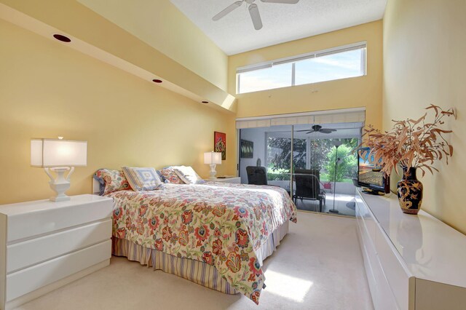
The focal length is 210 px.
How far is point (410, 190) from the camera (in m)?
1.623
